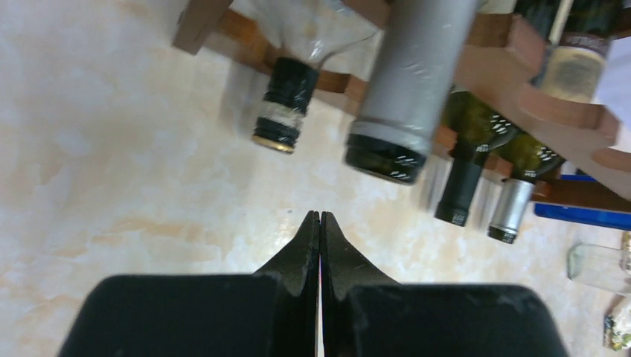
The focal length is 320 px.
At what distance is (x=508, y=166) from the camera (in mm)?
329

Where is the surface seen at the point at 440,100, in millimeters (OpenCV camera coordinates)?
(40, -26, 107)

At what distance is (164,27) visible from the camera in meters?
0.20

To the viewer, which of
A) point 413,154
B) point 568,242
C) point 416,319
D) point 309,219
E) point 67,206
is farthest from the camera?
point 568,242

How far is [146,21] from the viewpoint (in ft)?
0.63

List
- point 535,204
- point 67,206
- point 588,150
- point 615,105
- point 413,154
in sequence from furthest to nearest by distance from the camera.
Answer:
point 615,105
point 535,204
point 588,150
point 67,206
point 413,154

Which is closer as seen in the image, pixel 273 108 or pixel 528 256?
pixel 273 108

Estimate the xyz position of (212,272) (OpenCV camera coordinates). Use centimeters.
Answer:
(-7.6, 6.6, 22.4)

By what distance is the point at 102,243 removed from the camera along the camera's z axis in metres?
0.19

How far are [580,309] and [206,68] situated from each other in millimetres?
677

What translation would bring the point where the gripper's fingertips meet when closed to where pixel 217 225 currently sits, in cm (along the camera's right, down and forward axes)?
(-7.2, 1.4, 7.4)

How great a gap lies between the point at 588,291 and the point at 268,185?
62.0cm

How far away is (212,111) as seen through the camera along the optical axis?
21.6 cm

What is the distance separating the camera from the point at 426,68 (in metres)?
0.10

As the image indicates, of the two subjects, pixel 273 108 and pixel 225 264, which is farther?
pixel 225 264

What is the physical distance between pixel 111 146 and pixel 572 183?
17.42 inches

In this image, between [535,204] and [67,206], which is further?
[535,204]

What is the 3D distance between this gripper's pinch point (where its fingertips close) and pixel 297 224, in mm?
109

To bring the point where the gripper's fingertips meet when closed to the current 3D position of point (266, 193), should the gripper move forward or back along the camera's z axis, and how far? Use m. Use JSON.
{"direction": "forward", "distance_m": 0.091}

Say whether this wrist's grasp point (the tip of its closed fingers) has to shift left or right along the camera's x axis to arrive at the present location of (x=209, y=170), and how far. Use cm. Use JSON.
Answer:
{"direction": "left", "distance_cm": 7.6}

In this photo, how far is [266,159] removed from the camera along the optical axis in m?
0.24

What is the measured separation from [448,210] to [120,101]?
27.0 cm

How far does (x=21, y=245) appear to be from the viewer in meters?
0.17

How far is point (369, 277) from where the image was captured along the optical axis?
0.261ft

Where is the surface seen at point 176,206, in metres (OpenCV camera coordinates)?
(-0.094, 0.018, 0.209)

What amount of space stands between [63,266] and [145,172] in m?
0.07

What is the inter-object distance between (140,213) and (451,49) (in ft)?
0.63
